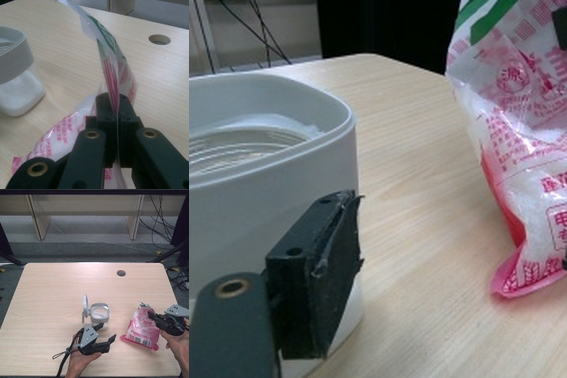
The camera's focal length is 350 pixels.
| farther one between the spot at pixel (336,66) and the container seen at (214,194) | The spot at pixel (336,66) |
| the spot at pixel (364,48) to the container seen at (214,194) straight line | 132.0 centimetres |
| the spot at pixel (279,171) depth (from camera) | 9.9 centimetres |
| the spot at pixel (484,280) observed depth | 19.1 centimetres |
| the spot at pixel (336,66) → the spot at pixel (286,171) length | 47.7 centimetres |
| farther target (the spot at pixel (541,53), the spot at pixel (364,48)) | The spot at pixel (364,48) |
